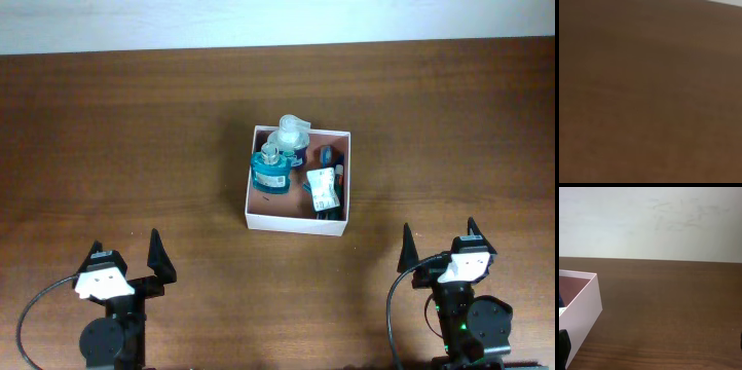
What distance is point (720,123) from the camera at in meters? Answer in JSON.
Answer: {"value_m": 0.381}
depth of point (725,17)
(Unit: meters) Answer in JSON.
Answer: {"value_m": 0.571}
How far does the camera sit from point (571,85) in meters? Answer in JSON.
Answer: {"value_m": 0.433}
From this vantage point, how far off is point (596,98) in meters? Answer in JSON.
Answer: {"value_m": 0.415}
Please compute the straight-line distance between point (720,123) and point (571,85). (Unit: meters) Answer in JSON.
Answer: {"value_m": 0.154}
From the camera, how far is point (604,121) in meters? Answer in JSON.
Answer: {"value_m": 0.387}
